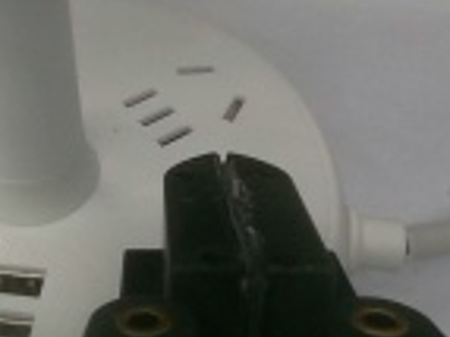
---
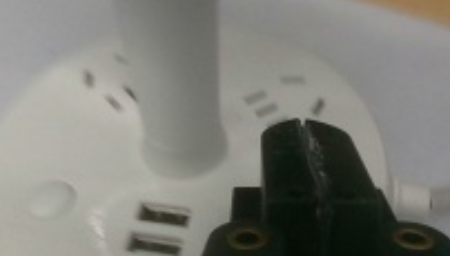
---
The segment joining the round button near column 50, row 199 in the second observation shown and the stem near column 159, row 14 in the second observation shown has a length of 0.06 m.
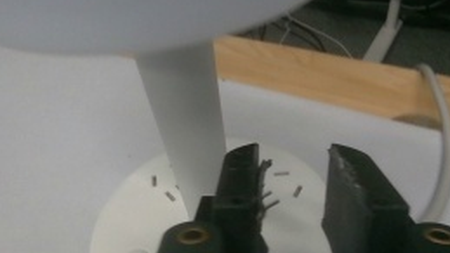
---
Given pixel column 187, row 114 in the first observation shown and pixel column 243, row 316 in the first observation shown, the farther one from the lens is pixel column 187, row 114 in the first observation shown.
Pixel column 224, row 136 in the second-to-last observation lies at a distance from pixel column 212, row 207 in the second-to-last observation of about 0.02 m.
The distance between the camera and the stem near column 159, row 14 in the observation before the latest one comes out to 0.10 m.
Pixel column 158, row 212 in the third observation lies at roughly 0.18 m from the camera.
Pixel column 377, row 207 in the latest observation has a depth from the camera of 0.07 m.
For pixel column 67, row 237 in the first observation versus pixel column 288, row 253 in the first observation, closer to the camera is pixel column 288, row 253 in the first observation.
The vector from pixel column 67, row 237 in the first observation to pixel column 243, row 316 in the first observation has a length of 0.05 m.
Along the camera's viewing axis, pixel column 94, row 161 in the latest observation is 0.26 m out.
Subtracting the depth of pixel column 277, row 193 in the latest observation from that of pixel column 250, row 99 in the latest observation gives 0.11 m.
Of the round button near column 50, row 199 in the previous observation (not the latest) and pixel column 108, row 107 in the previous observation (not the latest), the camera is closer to the round button near column 50, row 199 in the previous observation (not the latest).
